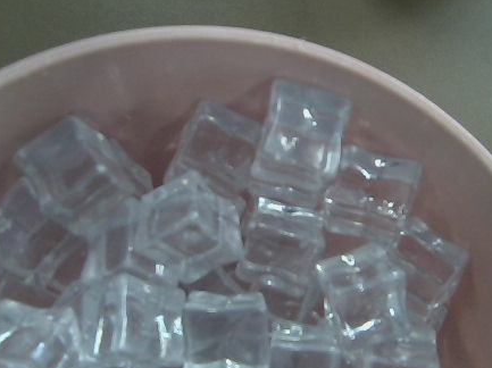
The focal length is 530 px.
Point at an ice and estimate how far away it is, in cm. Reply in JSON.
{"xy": [298, 151], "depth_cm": 15.2}
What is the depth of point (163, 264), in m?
0.15
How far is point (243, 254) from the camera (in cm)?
15.5
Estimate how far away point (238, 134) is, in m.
0.15
